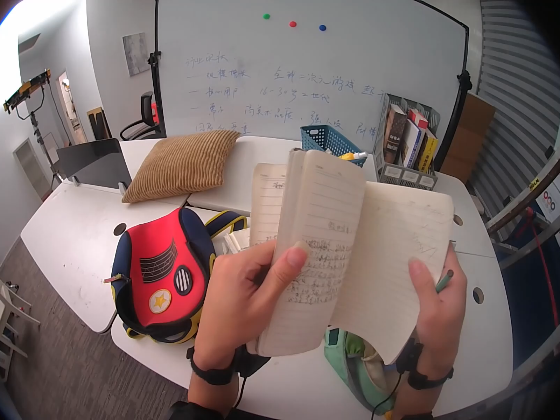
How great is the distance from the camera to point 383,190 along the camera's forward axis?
230mm

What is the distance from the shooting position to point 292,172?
0.569 ft

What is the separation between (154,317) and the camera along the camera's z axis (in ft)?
1.154

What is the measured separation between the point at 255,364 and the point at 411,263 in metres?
0.223

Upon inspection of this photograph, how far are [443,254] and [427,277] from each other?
0.029m

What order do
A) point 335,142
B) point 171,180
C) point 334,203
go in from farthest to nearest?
point 335,142 > point 171,180 > point 334,203

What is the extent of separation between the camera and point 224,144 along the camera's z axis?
74.9cm

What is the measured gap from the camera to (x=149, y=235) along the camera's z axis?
47.9 centimetres

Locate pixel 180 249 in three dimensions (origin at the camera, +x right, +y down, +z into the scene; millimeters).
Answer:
(-211, 83, 416)

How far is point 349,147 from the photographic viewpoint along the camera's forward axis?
748 millimetres

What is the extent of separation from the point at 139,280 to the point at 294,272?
41.9 cm

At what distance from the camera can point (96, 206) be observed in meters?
0.648

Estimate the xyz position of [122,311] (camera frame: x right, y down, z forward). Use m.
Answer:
(-0.321, 0.205, 0.314)

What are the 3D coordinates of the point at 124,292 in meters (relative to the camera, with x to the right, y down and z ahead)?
(-0.326, 0.172, 0.338)

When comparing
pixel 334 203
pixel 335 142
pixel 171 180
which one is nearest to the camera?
pixel 334 203

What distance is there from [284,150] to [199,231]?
65.4 centimetres

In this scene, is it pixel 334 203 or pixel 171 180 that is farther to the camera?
pixel 171 180

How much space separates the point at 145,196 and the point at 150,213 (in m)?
0.070

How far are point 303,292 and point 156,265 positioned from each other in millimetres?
423

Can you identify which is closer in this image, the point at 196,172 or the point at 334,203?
the point at 334,203

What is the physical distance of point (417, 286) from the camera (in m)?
0.178

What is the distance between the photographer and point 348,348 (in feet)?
1.043
